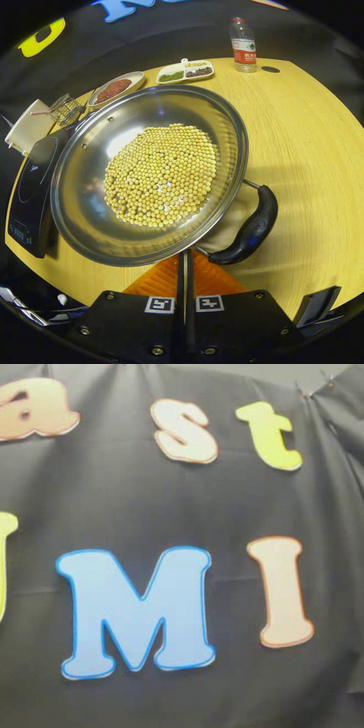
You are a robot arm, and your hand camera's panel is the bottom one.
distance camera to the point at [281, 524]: 108.7 centimetres
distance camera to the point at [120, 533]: 87.7 centimetres
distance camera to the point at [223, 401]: 115.4 centimetres
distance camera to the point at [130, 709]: 78.0 centimetres
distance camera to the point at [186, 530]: 95.2 centimetres
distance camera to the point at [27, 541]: 78.0 centimetres
